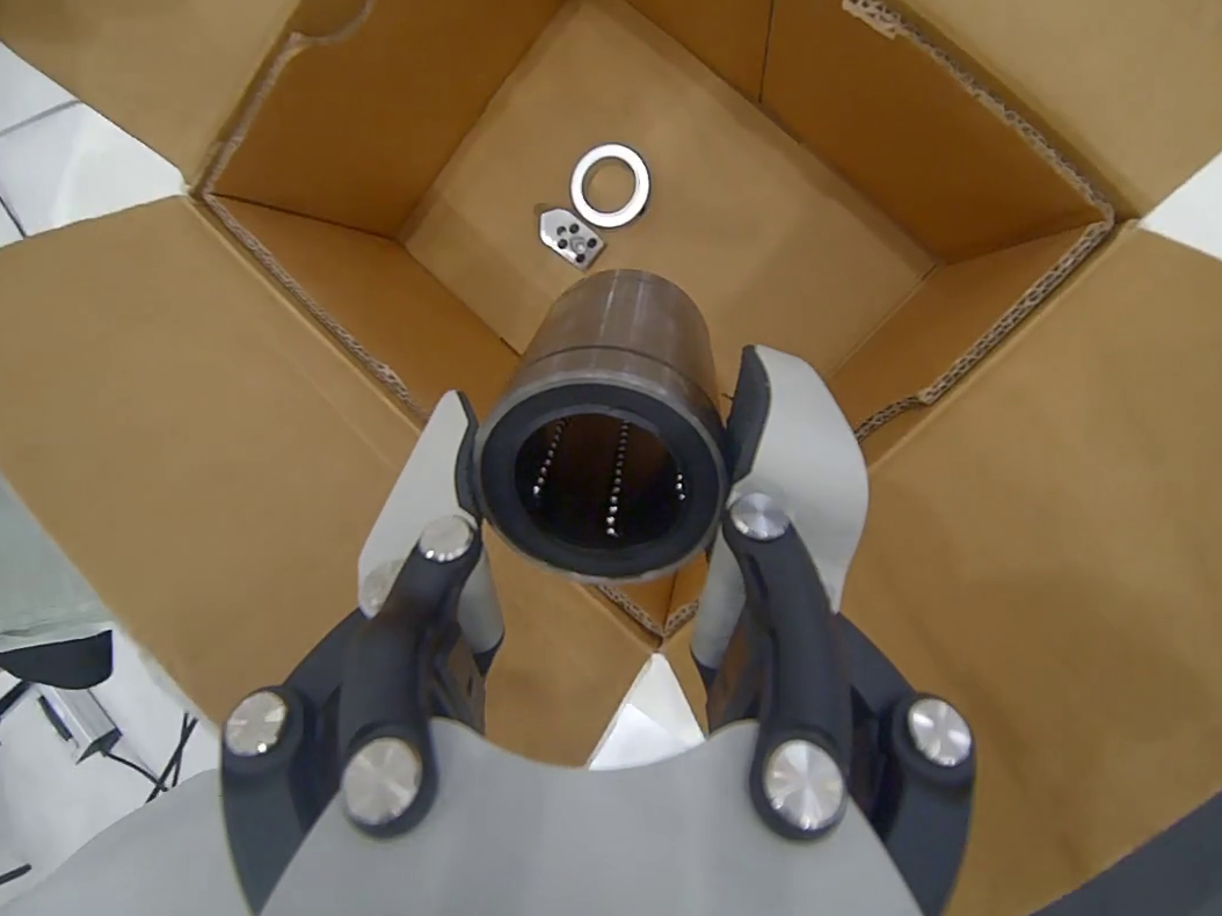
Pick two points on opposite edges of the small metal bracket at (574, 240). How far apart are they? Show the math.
Actual size ~ 4.5 cm
Endpoints: (539, 215), (597, 257)
Size in pixels = sqrt((597 - 539)**2 + (257 - 215)**2) = 72 px
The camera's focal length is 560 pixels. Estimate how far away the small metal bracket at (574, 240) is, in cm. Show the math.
Distance = focal length * actual size / size in pixels = 560 * 4.5 / 72 = 35.0 cm
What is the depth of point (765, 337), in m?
0.351
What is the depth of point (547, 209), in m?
0.369
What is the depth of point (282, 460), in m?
0.208
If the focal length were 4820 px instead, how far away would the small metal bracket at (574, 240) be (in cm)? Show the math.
Distance = focal length * actual size / size in pixels = 4820 * 4.5 / 72 = 301.2 cm
